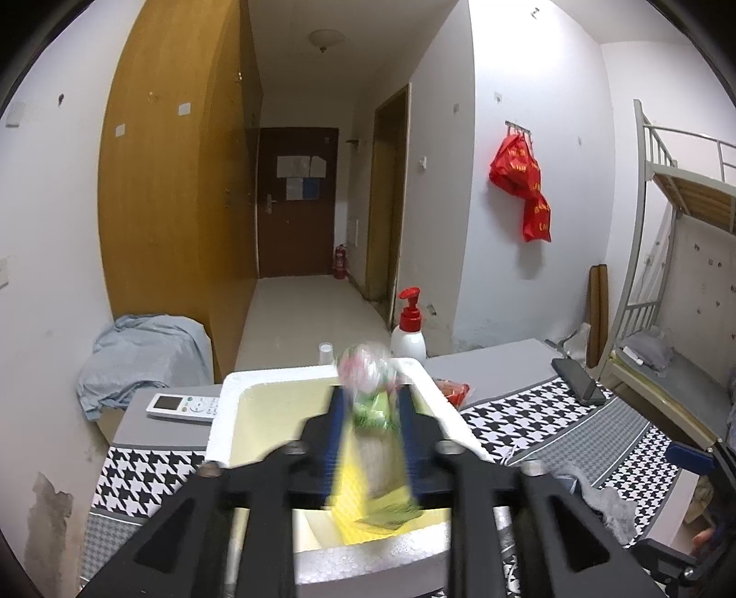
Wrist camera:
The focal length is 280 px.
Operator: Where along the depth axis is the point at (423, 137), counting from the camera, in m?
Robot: 1.570m.
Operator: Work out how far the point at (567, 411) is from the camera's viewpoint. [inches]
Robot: 16.0in.
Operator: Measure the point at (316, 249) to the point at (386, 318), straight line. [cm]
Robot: 173.0cm.
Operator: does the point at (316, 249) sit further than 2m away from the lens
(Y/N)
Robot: Y.
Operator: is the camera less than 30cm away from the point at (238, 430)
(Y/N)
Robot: Y.
